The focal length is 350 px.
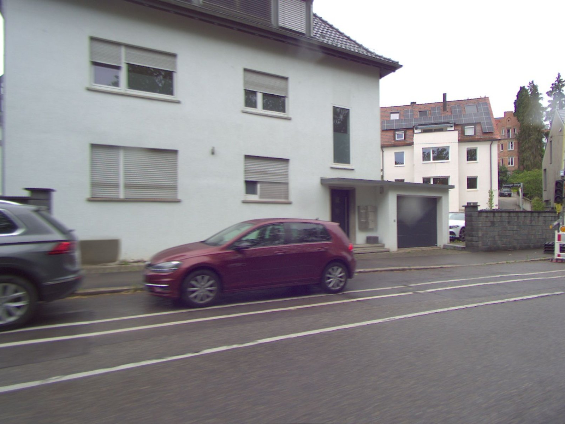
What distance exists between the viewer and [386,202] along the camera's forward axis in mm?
13957

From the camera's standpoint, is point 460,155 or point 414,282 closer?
point 414,282

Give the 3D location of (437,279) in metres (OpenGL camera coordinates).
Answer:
(3.67, -1.53, -7.98)

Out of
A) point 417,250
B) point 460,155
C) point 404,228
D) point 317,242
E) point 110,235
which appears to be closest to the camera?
point 317,242

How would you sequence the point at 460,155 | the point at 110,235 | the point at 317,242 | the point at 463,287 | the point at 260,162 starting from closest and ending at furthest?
the point at 317,242 < the point at 463,287 < the point at 110,235 < the point at 260,162 < the point at 460,155

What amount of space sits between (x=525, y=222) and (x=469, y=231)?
12.4ft

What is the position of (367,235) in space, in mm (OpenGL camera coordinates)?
(3475, -936, -14005)

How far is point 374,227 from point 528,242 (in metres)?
7.68

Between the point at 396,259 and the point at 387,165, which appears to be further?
the point at 387,165

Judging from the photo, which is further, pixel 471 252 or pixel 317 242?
pixel 471 252

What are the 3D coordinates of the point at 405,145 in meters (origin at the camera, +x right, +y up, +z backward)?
(14.11, 7.30, -39.13)

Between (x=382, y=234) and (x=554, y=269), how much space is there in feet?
19.4

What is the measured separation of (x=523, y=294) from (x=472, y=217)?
8204 mm

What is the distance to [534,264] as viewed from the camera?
10.6m

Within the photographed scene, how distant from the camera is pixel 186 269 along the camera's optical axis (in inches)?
229

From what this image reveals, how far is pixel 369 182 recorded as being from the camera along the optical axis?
556 inches

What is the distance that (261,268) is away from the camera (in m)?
6.31

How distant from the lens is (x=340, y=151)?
13.8 m

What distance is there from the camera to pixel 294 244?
6607 mm

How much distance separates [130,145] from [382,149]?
1334 inches

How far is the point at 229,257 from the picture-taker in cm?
604

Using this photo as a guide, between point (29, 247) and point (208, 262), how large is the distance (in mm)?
2416

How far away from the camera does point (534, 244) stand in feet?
51.2
